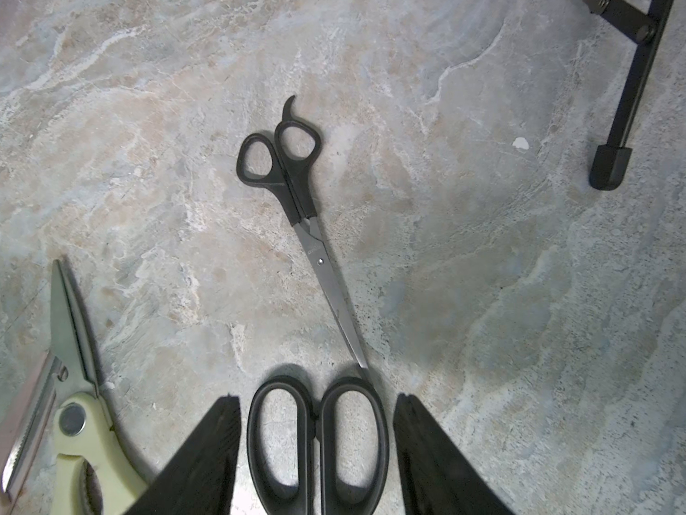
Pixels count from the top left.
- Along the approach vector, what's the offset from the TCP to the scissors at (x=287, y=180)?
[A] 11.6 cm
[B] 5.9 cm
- A
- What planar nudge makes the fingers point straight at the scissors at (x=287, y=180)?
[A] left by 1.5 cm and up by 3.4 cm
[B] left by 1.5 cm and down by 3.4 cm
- A
